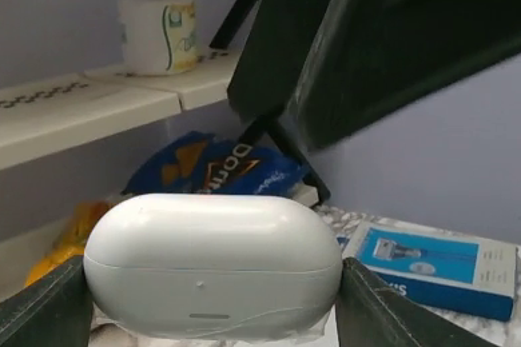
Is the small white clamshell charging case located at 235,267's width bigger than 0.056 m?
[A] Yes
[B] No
[B]
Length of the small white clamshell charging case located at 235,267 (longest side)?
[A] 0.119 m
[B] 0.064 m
[B]
